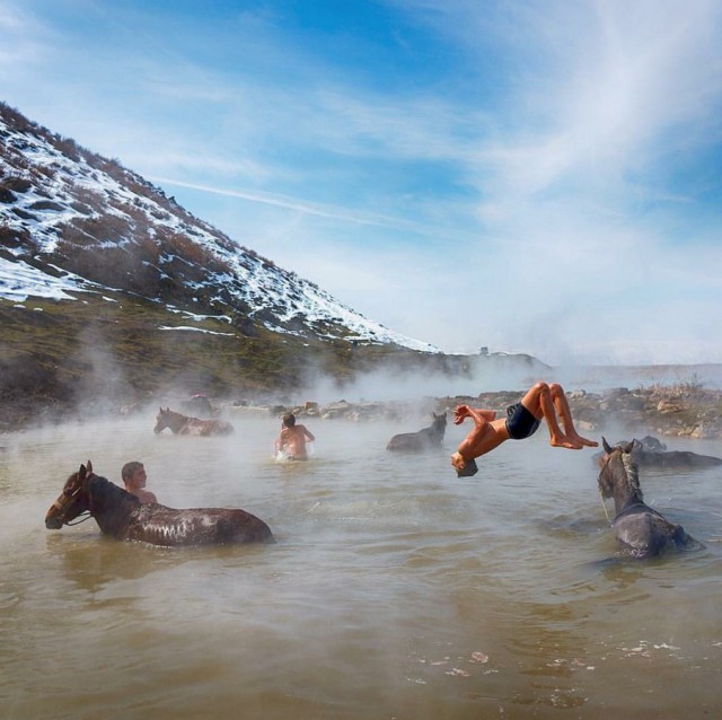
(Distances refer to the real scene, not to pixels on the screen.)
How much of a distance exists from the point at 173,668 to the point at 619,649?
12.9 feet

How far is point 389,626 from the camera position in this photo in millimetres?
6270

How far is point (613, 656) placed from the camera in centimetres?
546

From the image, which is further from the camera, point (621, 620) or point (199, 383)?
point (199, 383)

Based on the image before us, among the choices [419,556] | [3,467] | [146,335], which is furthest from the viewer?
[146,335]

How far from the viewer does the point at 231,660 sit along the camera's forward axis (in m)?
5.52

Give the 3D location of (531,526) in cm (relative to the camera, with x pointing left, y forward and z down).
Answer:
(-289, 1062, 282)

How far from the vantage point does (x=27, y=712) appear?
4699 mm

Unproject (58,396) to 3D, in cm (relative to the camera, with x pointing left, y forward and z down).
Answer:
(1686, 3491, 204)

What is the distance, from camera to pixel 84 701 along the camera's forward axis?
4.83 m

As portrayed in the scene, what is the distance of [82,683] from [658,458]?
14588mm

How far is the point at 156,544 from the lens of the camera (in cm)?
988

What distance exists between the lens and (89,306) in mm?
69125

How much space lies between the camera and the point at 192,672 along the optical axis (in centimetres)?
531

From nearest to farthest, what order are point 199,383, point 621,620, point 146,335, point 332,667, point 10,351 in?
point 332,667
point 621,620
point 10,351
point 199,383
point 146,335

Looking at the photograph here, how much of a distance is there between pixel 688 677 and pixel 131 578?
21.3ft

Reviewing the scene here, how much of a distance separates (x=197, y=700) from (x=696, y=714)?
362cm

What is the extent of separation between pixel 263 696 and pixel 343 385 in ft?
176

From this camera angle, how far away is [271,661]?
5.49 meters

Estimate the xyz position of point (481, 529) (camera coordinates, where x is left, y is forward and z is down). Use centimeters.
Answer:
(-200, 1046, 283)

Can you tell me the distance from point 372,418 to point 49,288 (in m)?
54.1

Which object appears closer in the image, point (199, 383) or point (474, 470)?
point (474, 470)

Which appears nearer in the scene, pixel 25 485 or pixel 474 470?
pixel 474 470
